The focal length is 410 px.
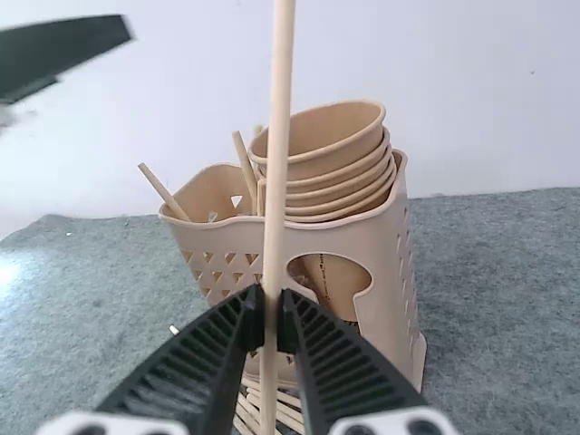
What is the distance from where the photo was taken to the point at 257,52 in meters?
0.47

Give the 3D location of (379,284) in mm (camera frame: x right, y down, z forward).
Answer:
(43, 36, 221)

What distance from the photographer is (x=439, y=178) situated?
0.49 m

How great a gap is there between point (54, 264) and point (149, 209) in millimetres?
157

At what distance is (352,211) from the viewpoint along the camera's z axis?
0.20 meters

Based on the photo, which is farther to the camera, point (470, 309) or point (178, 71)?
point (178, 71)

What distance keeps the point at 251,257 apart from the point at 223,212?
72mm

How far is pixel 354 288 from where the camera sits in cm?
23.6

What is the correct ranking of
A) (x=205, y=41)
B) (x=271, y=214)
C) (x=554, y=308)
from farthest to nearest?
1. (x=205, y=41)
2. (x=554, y=308)
3. (x=271, y=214)

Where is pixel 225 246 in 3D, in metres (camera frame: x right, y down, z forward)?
(-0.044, 0.017, 0.243)

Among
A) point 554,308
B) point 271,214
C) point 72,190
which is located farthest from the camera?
point 72,190

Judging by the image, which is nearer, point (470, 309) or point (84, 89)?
point (470, 309)

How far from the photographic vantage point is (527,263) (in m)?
0.35

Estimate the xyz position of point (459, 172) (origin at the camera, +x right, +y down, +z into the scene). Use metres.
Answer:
(0.189, -0.054, 0.481)

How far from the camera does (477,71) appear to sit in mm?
410

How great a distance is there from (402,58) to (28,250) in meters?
0.62

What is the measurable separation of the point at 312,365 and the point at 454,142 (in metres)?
0.42

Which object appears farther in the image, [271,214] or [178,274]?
[178,274]

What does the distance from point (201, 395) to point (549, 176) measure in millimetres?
477

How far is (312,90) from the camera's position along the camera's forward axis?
0.47 meters

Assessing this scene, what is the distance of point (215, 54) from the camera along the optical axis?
48.5cm

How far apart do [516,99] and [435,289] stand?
0.716 feet

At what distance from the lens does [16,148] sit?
69.1 cm
